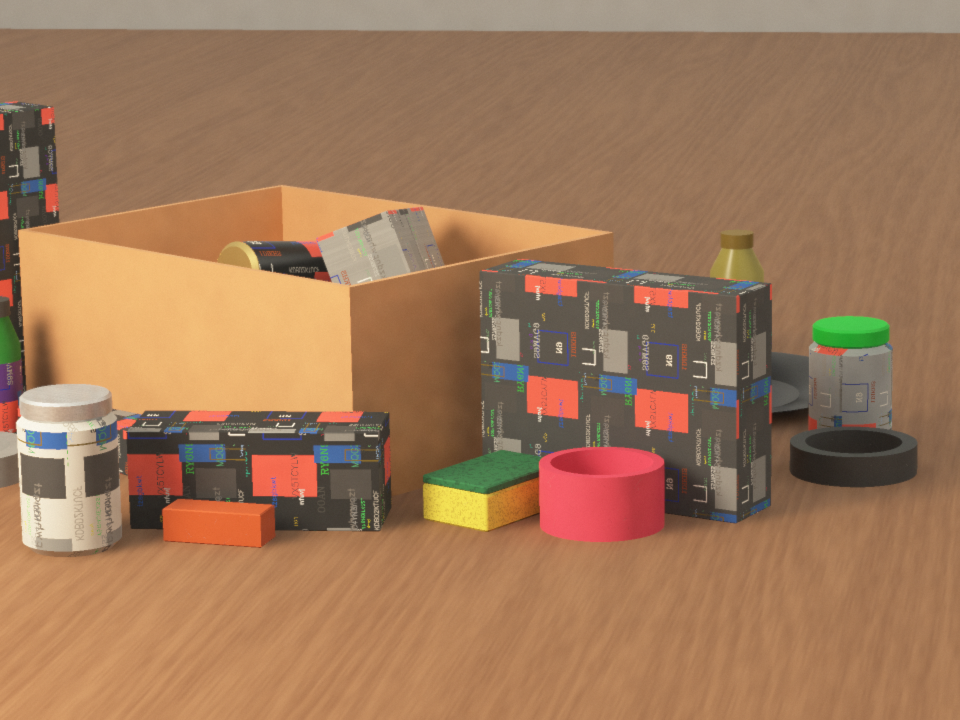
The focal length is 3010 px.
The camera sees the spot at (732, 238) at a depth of 2.74 m.
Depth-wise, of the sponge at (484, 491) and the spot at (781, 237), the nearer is the sponge at (484, 491).
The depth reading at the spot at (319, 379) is 2.29 m.
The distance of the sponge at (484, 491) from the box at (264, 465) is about 0.16 m.
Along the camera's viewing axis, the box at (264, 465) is 2.21 m out.
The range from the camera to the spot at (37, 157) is 2.53 m.
